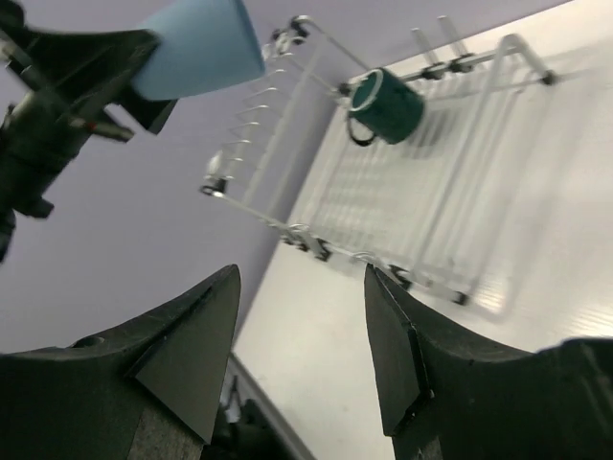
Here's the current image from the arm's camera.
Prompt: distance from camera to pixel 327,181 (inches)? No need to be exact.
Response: approximately 32 in

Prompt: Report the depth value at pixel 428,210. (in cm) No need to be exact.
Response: approximately 54 cm

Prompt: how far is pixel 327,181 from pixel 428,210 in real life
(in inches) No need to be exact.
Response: approximately 12 in

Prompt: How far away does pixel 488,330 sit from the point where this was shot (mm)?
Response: approximately 404 mm

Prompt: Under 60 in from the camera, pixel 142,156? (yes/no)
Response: yes

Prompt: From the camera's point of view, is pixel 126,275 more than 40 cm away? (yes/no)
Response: yes

